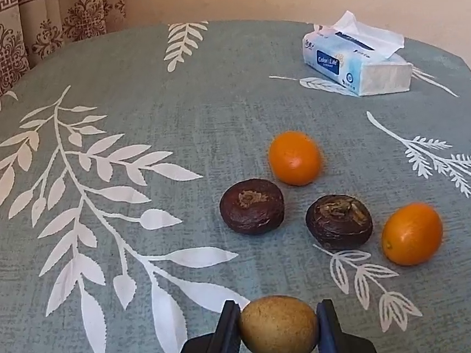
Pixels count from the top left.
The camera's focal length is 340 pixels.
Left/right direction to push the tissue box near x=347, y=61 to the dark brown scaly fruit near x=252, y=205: left.
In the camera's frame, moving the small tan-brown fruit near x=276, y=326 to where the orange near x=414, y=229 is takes 8.1 cm to the right, 3.0 cm up and 8.3 cm forward.
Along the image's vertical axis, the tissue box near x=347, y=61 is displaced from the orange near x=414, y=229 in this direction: up.
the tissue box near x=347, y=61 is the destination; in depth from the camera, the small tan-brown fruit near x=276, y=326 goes farther
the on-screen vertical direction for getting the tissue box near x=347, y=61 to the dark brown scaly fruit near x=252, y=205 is down
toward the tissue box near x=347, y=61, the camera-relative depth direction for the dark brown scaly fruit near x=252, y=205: farther
